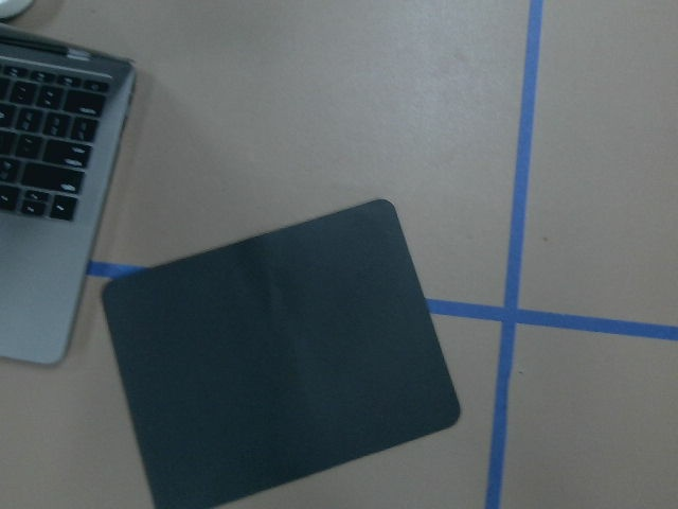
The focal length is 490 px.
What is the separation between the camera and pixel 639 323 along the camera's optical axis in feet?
1.121

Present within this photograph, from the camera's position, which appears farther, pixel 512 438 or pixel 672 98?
pixel 672 98

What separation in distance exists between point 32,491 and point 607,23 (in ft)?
1.700

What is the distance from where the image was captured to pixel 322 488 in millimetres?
320

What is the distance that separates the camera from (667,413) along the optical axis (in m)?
0.335

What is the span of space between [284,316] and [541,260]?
184mm

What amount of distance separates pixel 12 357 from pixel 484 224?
327 mm

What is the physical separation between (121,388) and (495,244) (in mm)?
271

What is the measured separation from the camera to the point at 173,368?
32.4 cm

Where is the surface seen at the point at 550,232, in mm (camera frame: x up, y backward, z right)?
(14, -346, 150)

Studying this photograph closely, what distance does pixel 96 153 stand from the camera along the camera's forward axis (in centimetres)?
33.1

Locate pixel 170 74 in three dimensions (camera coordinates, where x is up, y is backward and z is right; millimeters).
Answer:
(127, -348, -120)

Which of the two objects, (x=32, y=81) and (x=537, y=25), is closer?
(x=32, y=81)

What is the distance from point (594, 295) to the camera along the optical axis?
1.124 feet

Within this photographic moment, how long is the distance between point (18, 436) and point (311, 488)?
0.634ft

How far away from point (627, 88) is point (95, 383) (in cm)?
43.0

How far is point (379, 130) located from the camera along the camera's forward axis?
1.146 feet

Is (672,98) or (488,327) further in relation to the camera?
(672,98)

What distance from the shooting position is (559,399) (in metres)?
0.333

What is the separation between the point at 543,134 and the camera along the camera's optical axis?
354 mm

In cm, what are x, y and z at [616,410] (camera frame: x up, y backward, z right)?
(-10.8, -33.4, 19.0)
